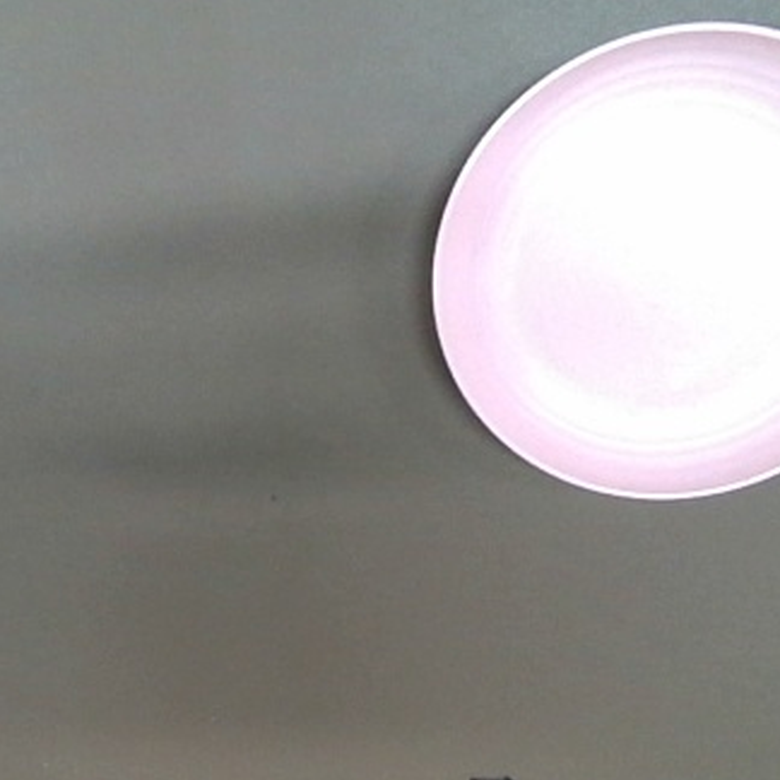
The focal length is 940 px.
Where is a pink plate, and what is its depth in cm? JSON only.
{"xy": [687, 273], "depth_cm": 40.1}
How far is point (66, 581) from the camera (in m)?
0.54
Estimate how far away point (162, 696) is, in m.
0.55
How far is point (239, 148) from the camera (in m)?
0.43
